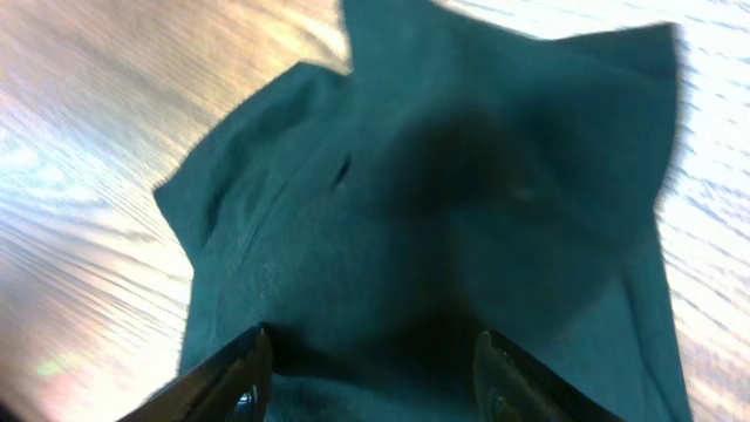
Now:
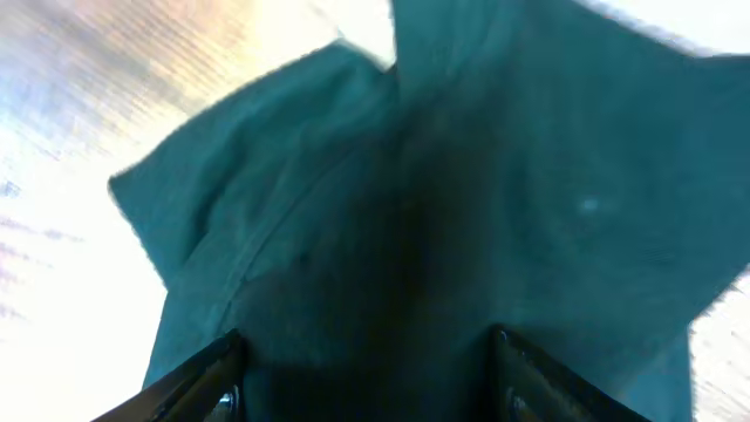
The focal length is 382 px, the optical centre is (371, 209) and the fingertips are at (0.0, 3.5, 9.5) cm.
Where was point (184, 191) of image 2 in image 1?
[199, 193]
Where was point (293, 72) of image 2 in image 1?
[266, 92]
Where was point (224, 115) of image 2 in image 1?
[224, 128]
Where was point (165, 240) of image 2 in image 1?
[189, 231]
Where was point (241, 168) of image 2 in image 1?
[241, 172]
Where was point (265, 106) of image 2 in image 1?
[250, 121]
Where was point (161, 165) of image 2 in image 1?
[183, 171]
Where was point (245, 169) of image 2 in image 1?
[244, 173]
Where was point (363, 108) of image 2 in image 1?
[328, 108]
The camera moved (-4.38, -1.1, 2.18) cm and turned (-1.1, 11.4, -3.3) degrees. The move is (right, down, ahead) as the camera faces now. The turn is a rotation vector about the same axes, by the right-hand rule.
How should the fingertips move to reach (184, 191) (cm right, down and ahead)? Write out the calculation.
Same point in image 1: (199, 193)
Lens distortion: small
Without the rotation = (199, 193) rotated by (1.1, -11.4, 3.3) degrees = (98, 170)
Disparity in x = 98 - 184 = -86 px
Pixels from centre = 98 - 371 = -273 px
Depth = (focal length × move right - pixels from centre × move ahead) / disparity = (382 × (-4.38) - (-273) × 2.18) / (-86) = (-1673.16 - (-595.14)) / (-86) = -1078.02 / (-86) = 12.5 cm
Right of the camera = (x - centre x) × depth / focal length = (184 - 371) × 12.5 / 382 = -6.1 cm
Down from the camera = (y - centre y) × depth / focal length = (191 - 209) × 12.5 / 382 = -0.6 cm
From the fingertips = (right, down, depth) - fingertips = (-6.1, -0.6, 12.5) - (0.0, 3.5, 9.5) = (-6.1, -4.1, 3.0) cm
Between the fingers? no
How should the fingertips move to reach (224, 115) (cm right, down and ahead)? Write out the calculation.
Same point in image 1: (224, 128)
Lens distortion: small
Without the rotation = (224, 128) rotated by (1.1, -11.4, 3.3) degrees = (133, 100)
Disparity in x = 133 - 224 = -91 px
Pixels from centre = 133 - 371 = -238 px
Depth = (focal length × move right - pixels from centre × move ahead) / disparity = (382 × (-4.38) - (-238) × 2.18) / (-91) = (-1673.16 - (-518.84)) / (-91) = -1154.32 / (-91) = 12.7 cm
Right of the camera = (x - centre x) × depth / focal length = (224 - 371) × 12.7 / 382 = -4.9 cm
Down from the camera = (y - centre y) × depth / focal length = (115 - 209) × 12.7 / 382 = -3.1 cm
From the fingertips = (right, down, depth) - fingertips = (-4.9, -3.1, 12.7) - (0.0, 3.5, 9.5) = (-4.9, -6.6, 3.2) cm
Between the fingers? no
